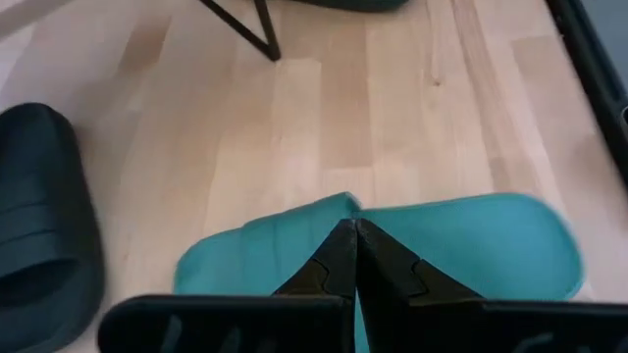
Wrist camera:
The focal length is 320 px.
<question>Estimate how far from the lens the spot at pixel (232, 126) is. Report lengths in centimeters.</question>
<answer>31.1</answer>
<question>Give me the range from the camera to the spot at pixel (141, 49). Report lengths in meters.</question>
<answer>0.375</answer>
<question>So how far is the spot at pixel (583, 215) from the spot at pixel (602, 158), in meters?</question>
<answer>0.058</answer>
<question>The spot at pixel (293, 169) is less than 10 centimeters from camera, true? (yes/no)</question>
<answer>No</answer>
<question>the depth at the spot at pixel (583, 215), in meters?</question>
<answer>0.242</answer>
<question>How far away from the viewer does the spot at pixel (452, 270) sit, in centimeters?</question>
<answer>20.6</answer>
